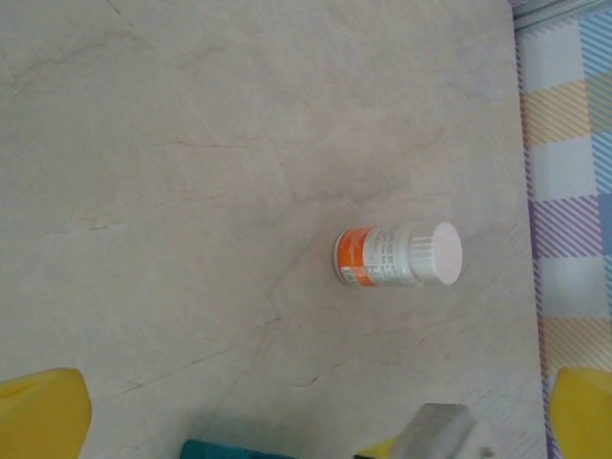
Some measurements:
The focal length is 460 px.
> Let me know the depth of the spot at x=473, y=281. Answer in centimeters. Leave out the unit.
50.4
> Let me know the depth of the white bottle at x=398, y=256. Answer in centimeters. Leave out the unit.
29.9
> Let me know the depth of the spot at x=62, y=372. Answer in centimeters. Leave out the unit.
8.7
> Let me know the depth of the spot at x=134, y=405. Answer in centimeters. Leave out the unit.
22.8
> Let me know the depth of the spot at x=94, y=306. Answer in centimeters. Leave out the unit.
21.8
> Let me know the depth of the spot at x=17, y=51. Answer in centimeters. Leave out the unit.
20.3
